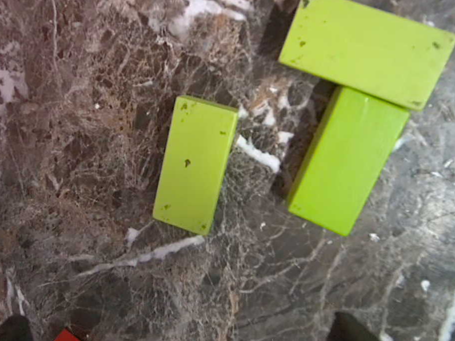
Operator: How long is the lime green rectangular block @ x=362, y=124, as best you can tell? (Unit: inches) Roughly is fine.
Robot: 2
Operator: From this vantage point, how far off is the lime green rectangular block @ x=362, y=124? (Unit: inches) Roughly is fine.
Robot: 6
